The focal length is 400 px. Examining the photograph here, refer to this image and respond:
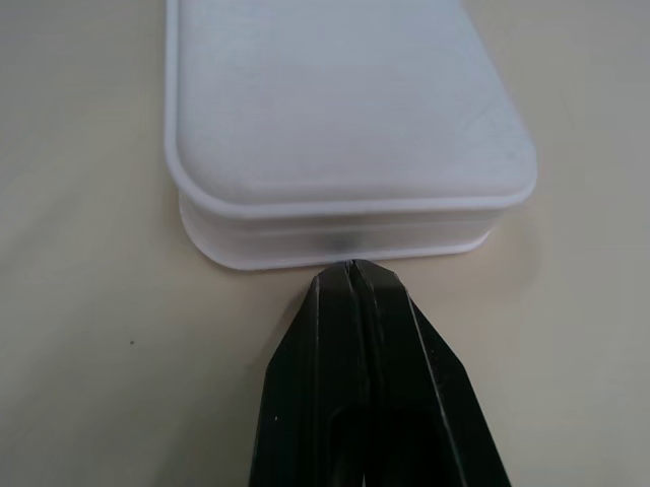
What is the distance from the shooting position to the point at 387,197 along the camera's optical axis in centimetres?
8.1

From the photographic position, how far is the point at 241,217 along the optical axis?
0.075 m

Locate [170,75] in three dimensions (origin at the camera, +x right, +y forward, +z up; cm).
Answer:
(-3.3, 8.8, 3.7)

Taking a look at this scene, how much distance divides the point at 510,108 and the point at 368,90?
3.7 cm

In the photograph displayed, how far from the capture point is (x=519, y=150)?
3.58 inches

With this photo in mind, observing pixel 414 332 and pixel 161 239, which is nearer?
pixel 414 332

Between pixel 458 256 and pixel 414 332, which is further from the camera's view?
pixel 458 256

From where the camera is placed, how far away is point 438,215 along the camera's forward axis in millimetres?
86

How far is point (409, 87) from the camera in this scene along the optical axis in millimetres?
94

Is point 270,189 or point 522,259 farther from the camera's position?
point 522,259

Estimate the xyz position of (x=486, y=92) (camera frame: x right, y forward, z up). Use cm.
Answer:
(4.1, 9.8, 3.7)

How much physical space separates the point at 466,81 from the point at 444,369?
7.3cm

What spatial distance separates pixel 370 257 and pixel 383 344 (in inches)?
1.47

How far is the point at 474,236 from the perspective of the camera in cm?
10.2

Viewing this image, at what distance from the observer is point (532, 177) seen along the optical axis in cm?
9.0

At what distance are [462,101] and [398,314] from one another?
0.057 m

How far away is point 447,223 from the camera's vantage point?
91 millimetres

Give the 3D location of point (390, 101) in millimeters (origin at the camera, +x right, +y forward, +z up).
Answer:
(16, 91, 32)

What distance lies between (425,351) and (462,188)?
39 millimetres

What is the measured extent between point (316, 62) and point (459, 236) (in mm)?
54

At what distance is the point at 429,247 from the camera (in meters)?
0.101
